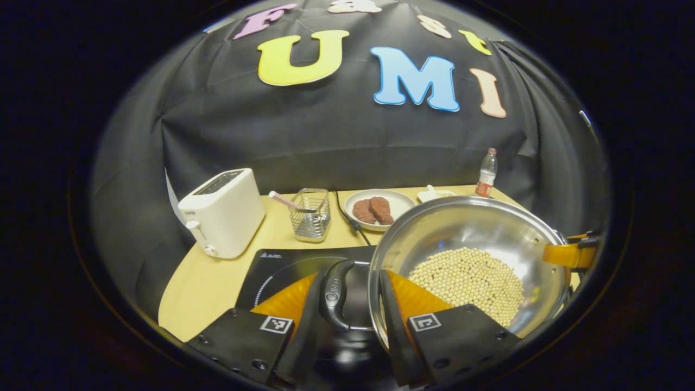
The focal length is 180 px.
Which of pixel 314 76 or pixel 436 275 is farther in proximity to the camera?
pixel 314 76

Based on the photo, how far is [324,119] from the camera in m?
0.534

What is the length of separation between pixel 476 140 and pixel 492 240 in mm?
649

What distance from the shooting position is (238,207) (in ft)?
1.194

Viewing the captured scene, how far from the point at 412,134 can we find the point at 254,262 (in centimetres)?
66.1

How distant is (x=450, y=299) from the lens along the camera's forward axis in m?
0.143

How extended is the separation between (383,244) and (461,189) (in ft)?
2.147

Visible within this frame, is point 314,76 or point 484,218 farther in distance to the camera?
point 314,76

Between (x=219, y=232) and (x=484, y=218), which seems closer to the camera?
(x=484, y=218)

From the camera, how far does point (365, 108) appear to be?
1.733ft

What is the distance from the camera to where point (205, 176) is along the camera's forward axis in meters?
0.552

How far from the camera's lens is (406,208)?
1.717ft

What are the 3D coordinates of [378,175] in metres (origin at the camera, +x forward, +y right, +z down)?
(0.655, 0.121, -0.095)

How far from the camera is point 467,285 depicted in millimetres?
156

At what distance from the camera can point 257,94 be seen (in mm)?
446

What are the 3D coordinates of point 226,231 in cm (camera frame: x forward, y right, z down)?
(30.7, -26.4, 8.5)

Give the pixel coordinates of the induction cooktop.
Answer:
[282, 266]

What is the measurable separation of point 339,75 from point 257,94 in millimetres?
297
